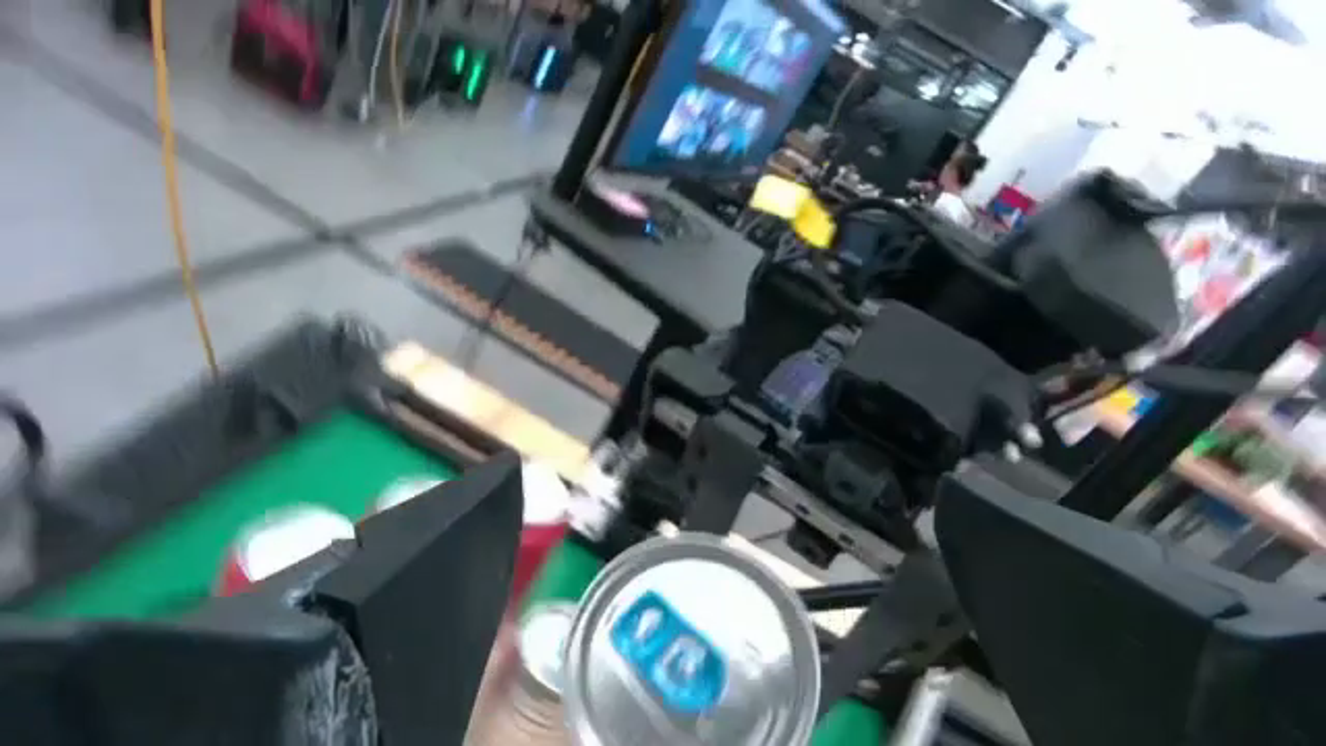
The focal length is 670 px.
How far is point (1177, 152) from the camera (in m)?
4.11
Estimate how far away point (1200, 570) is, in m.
0.07
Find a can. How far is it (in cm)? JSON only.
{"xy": [693, 653], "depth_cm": 14.2}
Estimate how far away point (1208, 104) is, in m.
3.96
